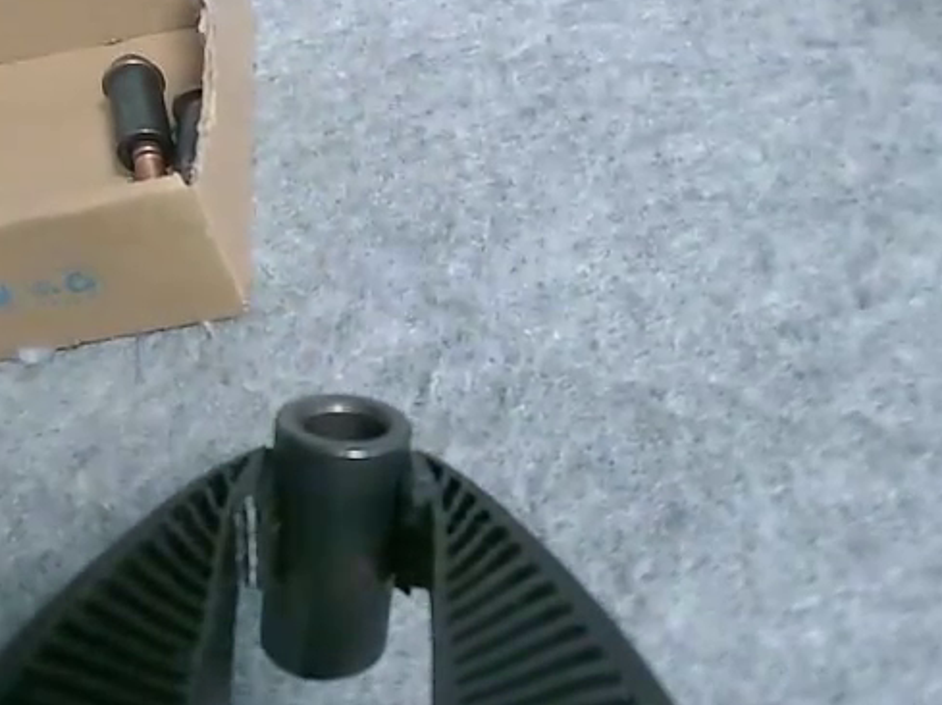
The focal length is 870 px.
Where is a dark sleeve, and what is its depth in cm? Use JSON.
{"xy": [336, 551], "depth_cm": 12.2}
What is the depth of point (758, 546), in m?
0.180
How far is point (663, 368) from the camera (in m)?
0.208
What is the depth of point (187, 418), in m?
0.223
